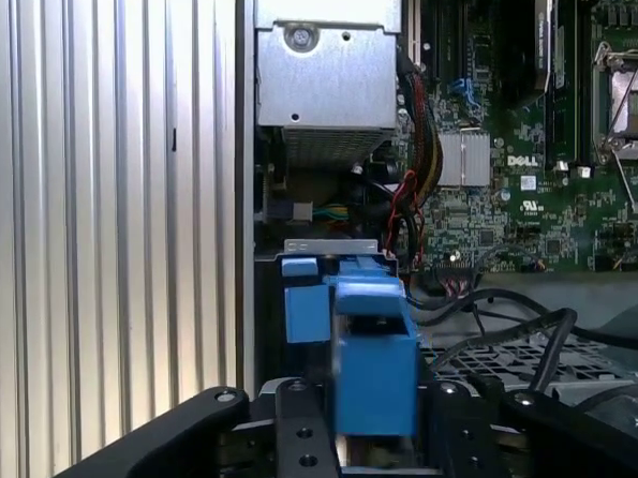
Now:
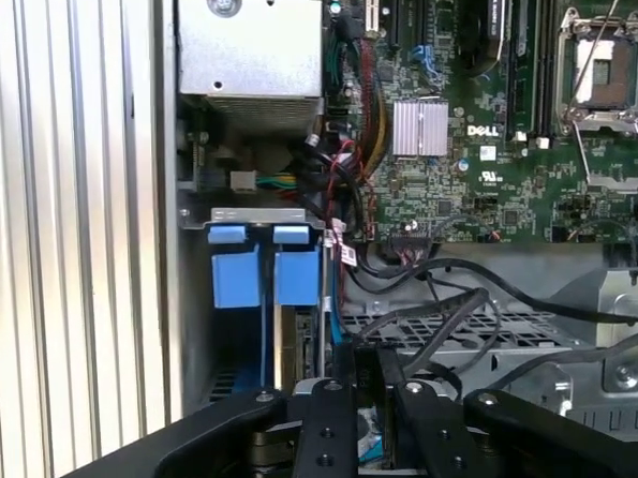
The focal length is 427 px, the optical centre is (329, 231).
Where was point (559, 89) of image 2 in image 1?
[595, 119]
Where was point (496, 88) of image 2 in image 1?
[534, 119]
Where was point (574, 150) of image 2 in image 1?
[614, 179]
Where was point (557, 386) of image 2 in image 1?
[636, 422]
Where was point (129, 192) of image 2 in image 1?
[170, 224]
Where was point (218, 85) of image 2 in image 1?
[295, 117]
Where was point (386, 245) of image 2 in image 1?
[429, 276]
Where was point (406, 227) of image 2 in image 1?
[451, 258]
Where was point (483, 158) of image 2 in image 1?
[523, 187]
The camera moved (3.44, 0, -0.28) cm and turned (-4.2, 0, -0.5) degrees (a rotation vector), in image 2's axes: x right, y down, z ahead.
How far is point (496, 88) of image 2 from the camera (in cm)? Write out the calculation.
Match in image 1: (534, 119)
Lens distortion: small
Without the rotation = (534, 119) rotated by (4.2, 0, 0.5) degrees = (540, 87)
Parallax in x = 540 − 496 = 44 px
Pixels from centre = 540 − 329 = 211 px
Depth = (focal length × move right − pixels from centre × move ahead) ÷ parallax = (427 × 3.44 − 211 × (-0.28)) ÷ 44 = (1468.88 − (-59.08)) ÷ 44 = 1527.96 ÷ 44 = 34.7 cm
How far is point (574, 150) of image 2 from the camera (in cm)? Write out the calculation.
Match in image 1: (614, 179)
Lens distortion: small
Without the rotation = (614, 179) rotated by (4.2, 0, 0.5) degrees = (618, 149)
Parallax in x = 618 − 574 = 44 px
Pixels from centre = 618 − 329 = 289 px
Depth = (focal length × move right − pixels from centre × move ahead) ÷ parallax = (427 × 3.44 − 289 × (-0.28)) ÷ 44 = (1468.88 − (-80.92)) ÷ 44 = 1549.8 ÷ 44 = 35.2 cm
